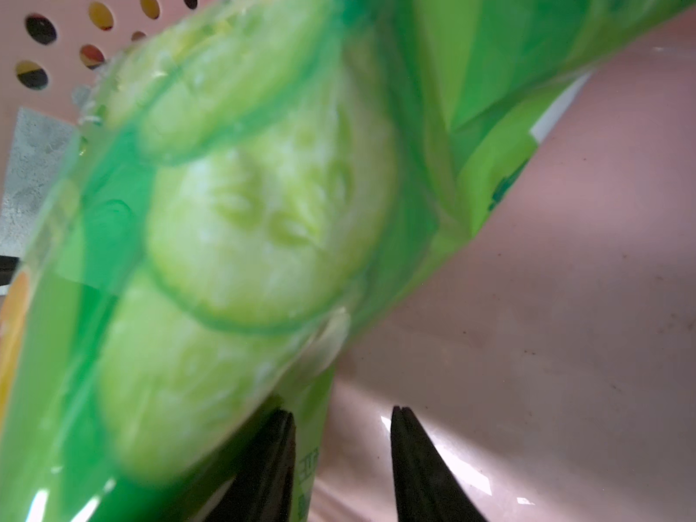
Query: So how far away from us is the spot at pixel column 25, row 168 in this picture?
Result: 194 mm.
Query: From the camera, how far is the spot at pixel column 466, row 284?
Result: 111 mm.
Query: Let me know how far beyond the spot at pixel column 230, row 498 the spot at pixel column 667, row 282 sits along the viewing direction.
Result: 31 mm.
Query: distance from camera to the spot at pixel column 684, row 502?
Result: 95 mm.
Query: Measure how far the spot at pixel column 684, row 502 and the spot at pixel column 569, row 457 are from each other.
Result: 30 mm.
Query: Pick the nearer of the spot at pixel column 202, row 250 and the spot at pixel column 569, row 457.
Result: The spot at pixel column 202, row 250.
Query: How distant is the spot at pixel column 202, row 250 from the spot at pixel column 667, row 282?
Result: 130 mm.
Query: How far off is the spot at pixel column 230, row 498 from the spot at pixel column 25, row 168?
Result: 262 mm.
